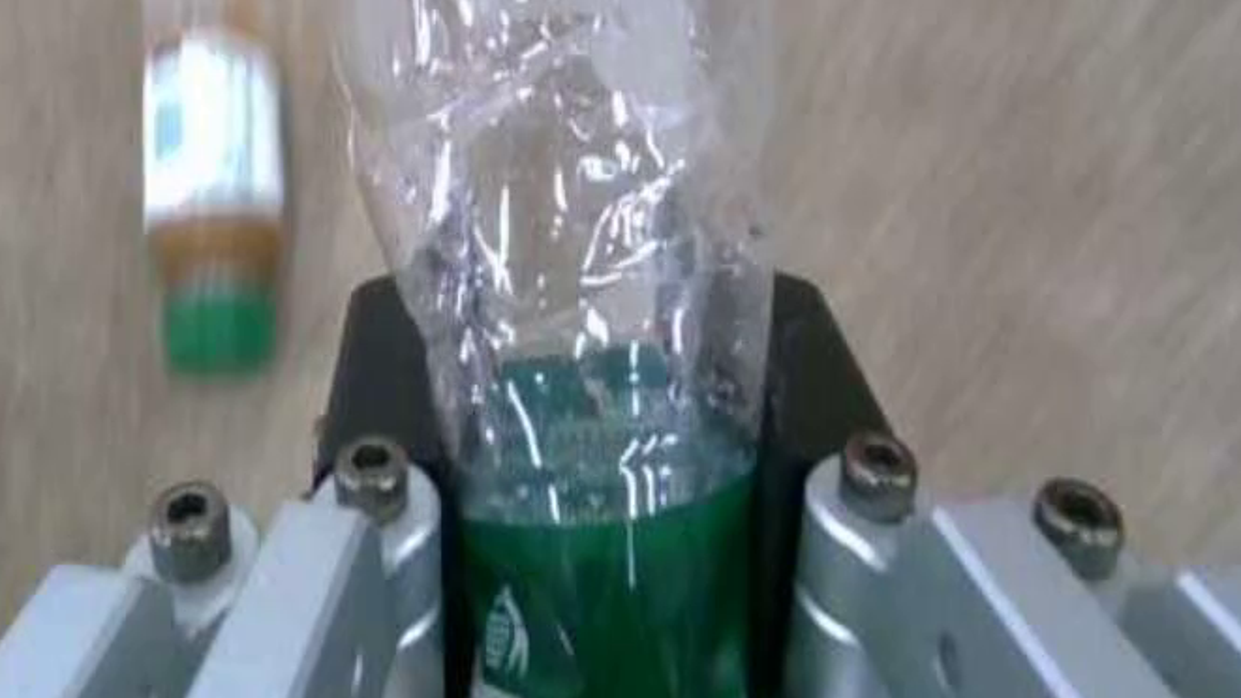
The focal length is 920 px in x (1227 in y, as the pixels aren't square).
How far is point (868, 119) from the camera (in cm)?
35.7
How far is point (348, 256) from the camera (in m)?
0.377
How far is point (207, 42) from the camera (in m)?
0.348
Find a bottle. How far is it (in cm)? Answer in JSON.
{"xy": [214, 164], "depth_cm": 33.5}
